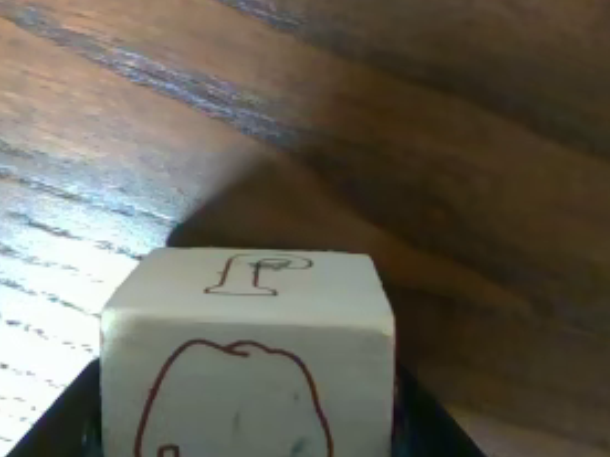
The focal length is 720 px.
From the lens, the apple-marked block seen at (246, 394) is about 7.7 cm away.
From the lens, the spot at (412, 89) is about 9.7 cm away.
From the lens, the spot at (334, 314) is about 7.7 cm away.
